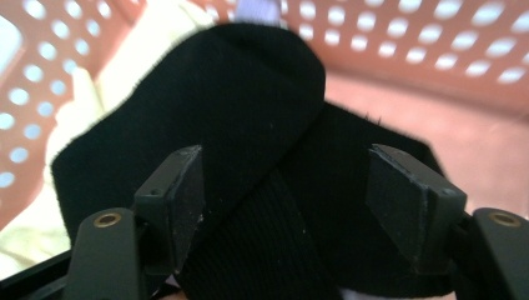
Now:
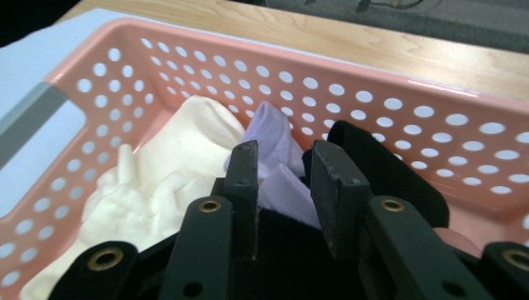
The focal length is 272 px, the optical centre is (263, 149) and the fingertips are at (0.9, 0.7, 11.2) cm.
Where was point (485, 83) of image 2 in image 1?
out of view
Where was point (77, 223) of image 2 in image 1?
[43, 165]
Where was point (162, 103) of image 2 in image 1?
[123, 16]
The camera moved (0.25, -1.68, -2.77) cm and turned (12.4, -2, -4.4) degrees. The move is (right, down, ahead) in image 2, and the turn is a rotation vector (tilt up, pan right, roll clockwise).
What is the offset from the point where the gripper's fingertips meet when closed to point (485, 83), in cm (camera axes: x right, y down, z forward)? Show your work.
In image 1: out of view, so can't triangulate
Depth ≈ 24.2 cm
Right of the camera ≈ 20.0 cm
Down from the camera ≈ -6.0 cm
Offset = (right, down, depth) − fingertips = (20.0, -6.0, 24.2) − (0.9, 0.7, 11.2) = (19.1, -6.7, 13.0) cm
Would the fingertips close on that exact spot? no
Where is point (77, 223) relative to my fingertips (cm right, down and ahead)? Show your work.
In image 1: (43, 165)
Lens distortion: small
Corrected for the turn = (43, 165) rotated by (-12.4, 2, 4.4) degrees = (49, 207)
Shift in x = 49 − 77 = -28 px
Pixels from centre = 49 − 263 = -214 px
Depth = (focal length × move right − pixels from centre × move ahead) ÷ shift = (272 × 0.25 − (-214) × (-2.77)) ÷ (-28) = (68 − 592.78) ÷ (-28) = -524.78 ÷ (-28) = 18.7 cm
Right of the camera = (x − centre x) × depth ÷ focal length = (77 − 263) × 18.7 ÷ 272 = -12.8 cm
Down from the camera = (y − centre y) × depth ÷ focal length = (223 − 149) × 18.7 ÷ 272 = 5.1 cm
Offset = (right, down, depth) − fingertips = (-12.8, 5.1, 18.7) − (0.9, 0.7, 11.2) = (-13.7, 4.4, 7.5) cm
Would the fingertips close on that exact spot? no
